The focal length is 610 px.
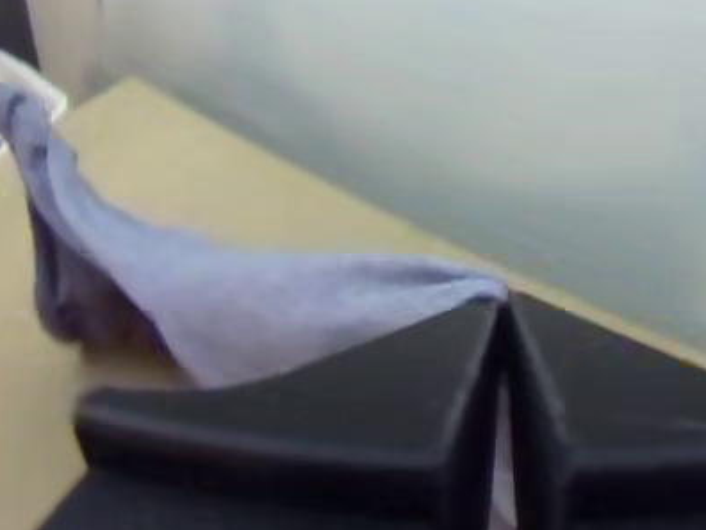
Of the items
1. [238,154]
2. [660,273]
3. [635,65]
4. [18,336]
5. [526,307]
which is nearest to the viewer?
[526,307]

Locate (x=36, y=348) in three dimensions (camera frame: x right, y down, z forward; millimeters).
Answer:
(-344, 102, 593)

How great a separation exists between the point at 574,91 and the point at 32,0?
158.9cm

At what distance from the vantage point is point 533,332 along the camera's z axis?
0.073 meters

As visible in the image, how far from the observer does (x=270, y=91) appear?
95.2cm

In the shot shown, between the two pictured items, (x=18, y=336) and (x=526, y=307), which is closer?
(x=526, y=307)

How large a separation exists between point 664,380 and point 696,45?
573 millimetres

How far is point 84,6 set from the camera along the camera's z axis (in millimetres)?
1265

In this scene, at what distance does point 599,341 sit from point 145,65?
1.278 metres

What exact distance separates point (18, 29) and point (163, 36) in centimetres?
89.0

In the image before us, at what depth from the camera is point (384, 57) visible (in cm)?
76.0

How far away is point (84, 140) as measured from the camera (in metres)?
0.844

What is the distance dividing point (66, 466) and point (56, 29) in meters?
1.351

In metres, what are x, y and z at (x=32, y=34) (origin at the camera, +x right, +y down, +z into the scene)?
(-1.034, -0.628, 1.621)

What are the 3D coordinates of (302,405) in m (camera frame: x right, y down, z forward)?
(-0.005, 0.012, 0.053)

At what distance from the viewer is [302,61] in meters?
0.864

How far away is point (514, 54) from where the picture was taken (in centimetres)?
63.5

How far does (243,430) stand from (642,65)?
24.40 inches

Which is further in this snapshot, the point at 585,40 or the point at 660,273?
the point at 660,273

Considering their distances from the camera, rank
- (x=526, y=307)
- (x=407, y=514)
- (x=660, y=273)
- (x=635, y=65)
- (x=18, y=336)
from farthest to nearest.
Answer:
(x=660, y=273)
(x=18, y=336)
(x=635, y=65)
(x=526, y=307)
(x=407, y=514)

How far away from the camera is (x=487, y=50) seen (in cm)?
65.5

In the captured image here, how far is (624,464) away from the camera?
37mm
